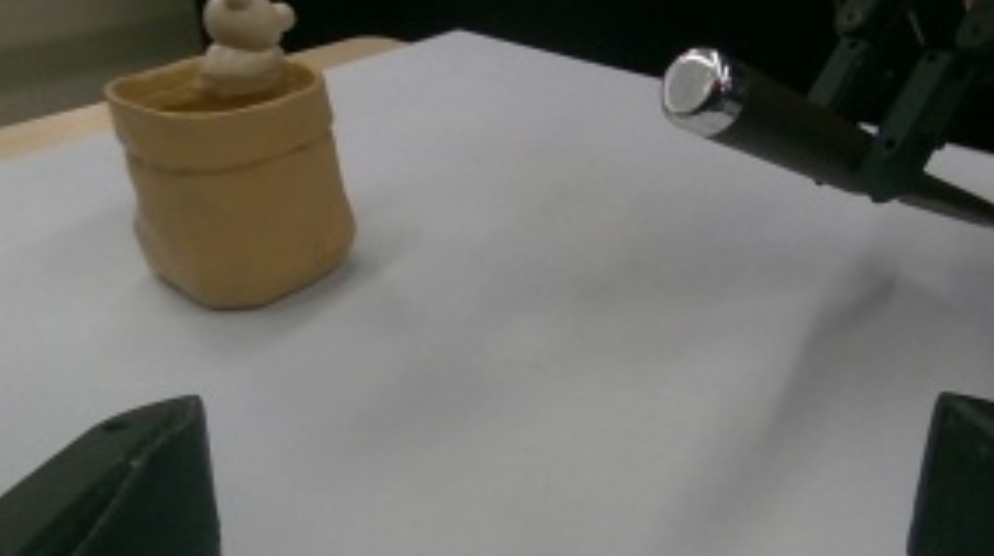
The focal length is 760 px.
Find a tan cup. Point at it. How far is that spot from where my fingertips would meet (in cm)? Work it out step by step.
Where the fingertips would meet: at (549, 429), depth ~ 11.4 cm
Tan cup: at (243, 229), depth ~ 27.4 cm
Forward = object depth - fingertip depth = 27.4 - 11.4 = 16.0 cm
Right of the fingertips ~ -9.7 cm
Down from the fingertips ~ -6.2 cm
Distance = sqrt(forward**2 + right**2 + down**2) = sqrt(16.0**2 + (-9.7)**2 + (-6.2)**2) = 19.7 cm
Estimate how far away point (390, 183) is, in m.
0.398
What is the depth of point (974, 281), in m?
0.356
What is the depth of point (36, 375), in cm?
25.8
